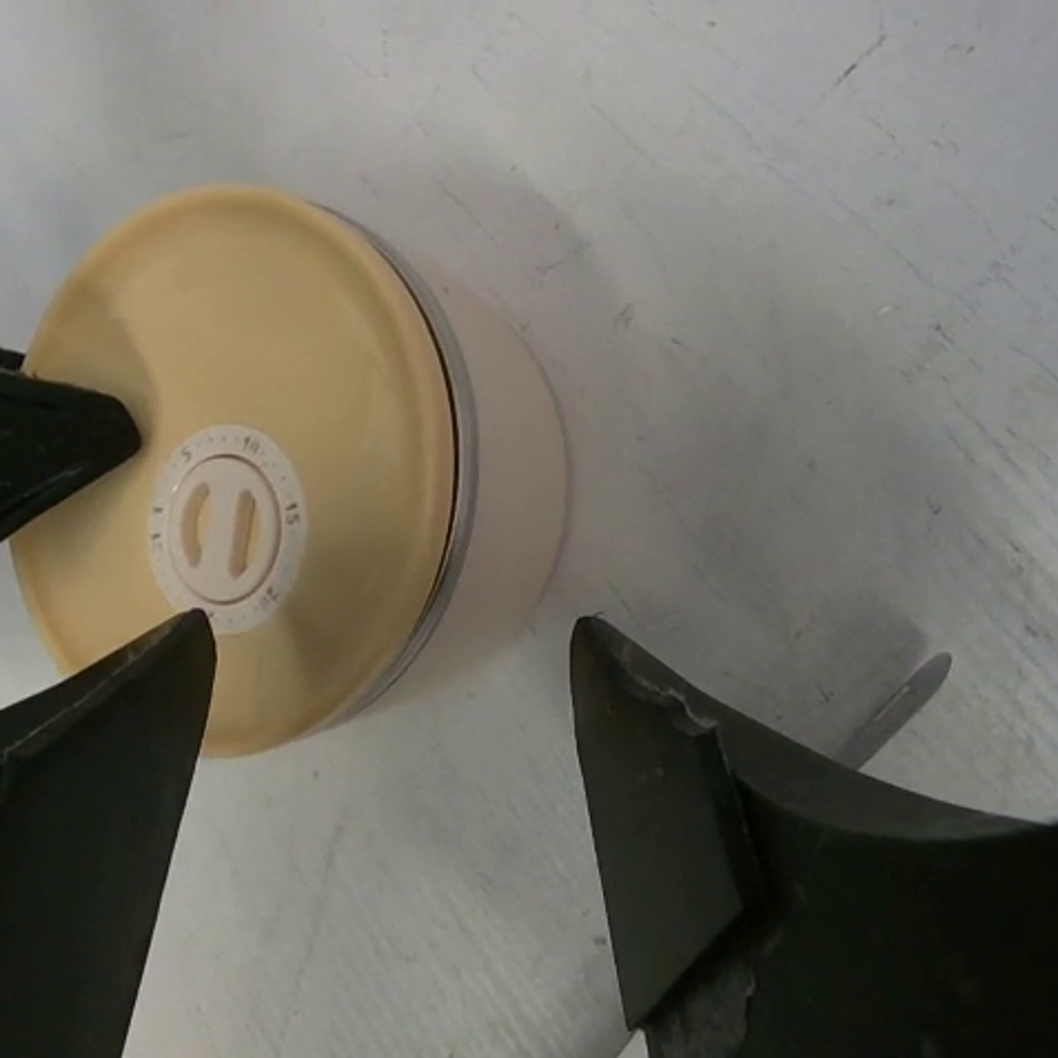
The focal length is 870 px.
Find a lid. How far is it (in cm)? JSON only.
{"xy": [291, 371], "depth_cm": 16.6}
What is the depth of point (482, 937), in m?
0.222
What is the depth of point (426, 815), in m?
0.230
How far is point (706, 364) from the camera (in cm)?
19.8
